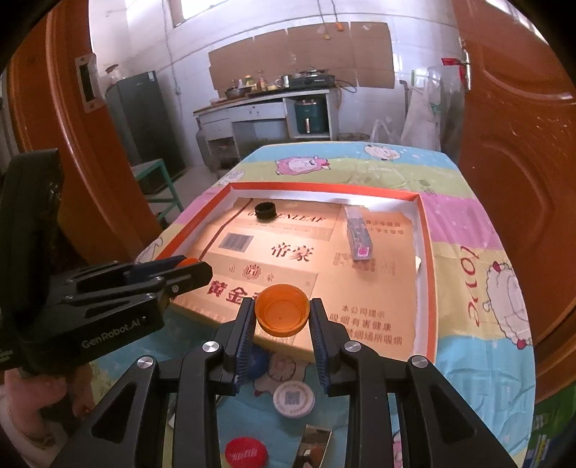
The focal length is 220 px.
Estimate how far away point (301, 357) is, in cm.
15.6
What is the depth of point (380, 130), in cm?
104.8
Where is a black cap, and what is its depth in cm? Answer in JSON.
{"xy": [265, 210], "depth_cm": 32.7}
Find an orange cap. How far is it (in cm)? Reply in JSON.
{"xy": [283, 306], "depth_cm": 11.5}
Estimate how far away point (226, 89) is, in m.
1.86
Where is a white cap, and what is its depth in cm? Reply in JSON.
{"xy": [295, 399], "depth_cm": 13.2}
